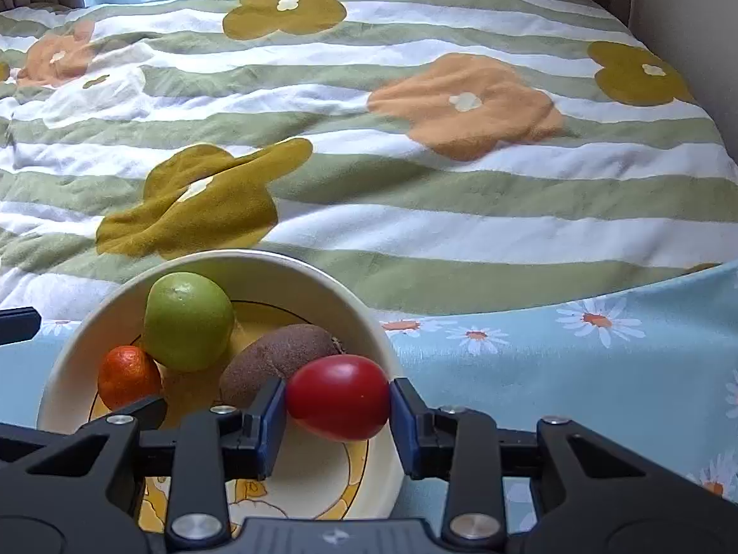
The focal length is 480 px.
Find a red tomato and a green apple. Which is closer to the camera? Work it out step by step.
Red tomato: at (340, 398), depth ≈ 13.1 cm
Green apple: at (188, 314), depth ≈ 23.1 cm
Depths: 13.1 < 23.1
Closer: red tomato
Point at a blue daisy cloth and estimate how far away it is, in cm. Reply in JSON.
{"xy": [678, 369], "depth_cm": 23.0}
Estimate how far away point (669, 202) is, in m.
0.490
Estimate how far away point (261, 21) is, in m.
0.846
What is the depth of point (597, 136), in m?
0.589
